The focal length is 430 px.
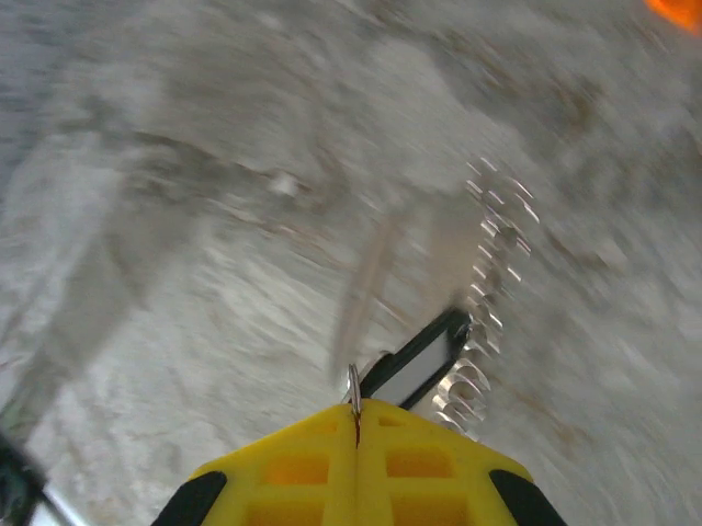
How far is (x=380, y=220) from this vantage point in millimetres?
268

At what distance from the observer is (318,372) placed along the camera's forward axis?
261 millimetres

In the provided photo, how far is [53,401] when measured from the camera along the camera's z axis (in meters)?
0.400

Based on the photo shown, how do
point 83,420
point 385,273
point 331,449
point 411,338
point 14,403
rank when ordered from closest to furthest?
point 331,449
point 411,338
point 385,273
point 83,420
point 14,403

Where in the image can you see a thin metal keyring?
[353,387]

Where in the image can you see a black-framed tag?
(418, 356)

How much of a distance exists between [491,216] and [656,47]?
114mm

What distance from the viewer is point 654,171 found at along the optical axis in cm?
19.7

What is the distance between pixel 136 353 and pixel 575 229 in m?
0.338

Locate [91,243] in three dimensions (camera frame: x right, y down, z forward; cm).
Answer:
(-27.3, -2.1, 44.5)

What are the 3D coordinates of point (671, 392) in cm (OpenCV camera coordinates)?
(13.0, 5.3, 17.2)

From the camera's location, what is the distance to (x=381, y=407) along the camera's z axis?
87mm

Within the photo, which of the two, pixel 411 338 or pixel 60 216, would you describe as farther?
pixel 60 216

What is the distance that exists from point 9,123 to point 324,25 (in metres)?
0.573

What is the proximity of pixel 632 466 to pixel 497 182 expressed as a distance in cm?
14.6

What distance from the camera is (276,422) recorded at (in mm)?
266

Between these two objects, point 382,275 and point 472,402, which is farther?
point 382,275

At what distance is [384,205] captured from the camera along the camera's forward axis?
0.884ft

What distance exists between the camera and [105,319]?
15.45 inches
